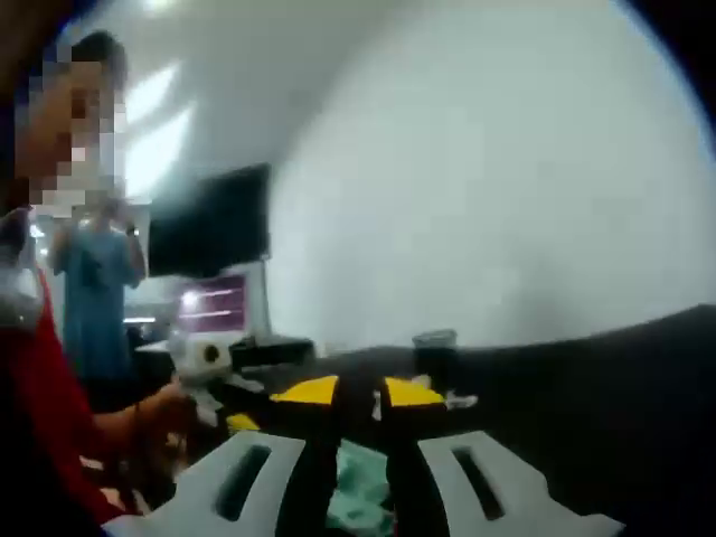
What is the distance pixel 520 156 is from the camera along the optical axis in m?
0.455

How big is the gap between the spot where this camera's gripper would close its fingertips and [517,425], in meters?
0.211

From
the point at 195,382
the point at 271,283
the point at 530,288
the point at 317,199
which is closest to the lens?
the point at 195,382

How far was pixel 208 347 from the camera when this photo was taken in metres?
0.244

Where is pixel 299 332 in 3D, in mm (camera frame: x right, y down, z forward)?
(-496, 520, 1809)

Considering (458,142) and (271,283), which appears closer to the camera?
(458,142)

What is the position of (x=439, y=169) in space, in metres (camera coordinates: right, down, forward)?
(0.251, -0.317, 0.687)

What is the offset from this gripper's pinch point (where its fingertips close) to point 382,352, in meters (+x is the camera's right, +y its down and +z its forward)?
(0.063, 0.244, 0.670)

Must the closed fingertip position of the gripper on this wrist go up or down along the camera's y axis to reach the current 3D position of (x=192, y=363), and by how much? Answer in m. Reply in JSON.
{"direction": "down", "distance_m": 0.062}

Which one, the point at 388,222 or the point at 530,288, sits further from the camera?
the point at 388,222

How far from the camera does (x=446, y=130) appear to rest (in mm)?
635

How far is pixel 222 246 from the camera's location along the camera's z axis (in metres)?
0.789

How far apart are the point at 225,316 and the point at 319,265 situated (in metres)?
0.720

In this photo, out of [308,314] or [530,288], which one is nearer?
[530,288]

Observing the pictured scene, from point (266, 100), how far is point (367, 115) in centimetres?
92.8

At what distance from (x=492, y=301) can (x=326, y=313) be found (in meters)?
1.009

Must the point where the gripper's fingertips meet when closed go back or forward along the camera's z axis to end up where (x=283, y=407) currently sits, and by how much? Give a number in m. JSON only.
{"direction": "back", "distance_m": 0.059}

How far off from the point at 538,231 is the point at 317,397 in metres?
0.592

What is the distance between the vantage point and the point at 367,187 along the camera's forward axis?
1003 millimetres

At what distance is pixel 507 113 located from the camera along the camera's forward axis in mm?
453

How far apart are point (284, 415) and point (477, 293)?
64.7cm

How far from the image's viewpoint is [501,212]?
0.528m

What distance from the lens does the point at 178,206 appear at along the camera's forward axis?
0.792 metres

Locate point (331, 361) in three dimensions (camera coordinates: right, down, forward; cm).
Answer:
(-10.1, 32.2, 76.5)

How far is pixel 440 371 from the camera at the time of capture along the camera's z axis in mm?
393

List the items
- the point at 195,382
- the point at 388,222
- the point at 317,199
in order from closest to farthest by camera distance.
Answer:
1. the point at 195,382
2. the point at 388,222
3. the point at 317,199

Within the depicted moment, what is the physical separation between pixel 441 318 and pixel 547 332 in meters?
0.349
